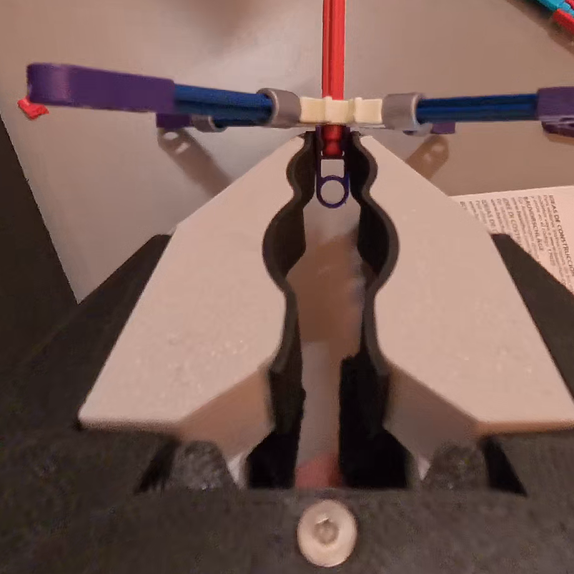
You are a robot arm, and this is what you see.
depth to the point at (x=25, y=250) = 6.5 inches
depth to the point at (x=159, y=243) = 3.7 inches
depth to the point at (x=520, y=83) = 8.1 inches
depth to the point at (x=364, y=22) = 8.0 inches
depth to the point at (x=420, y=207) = 3.9 inches
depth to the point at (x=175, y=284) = 3.4 inches
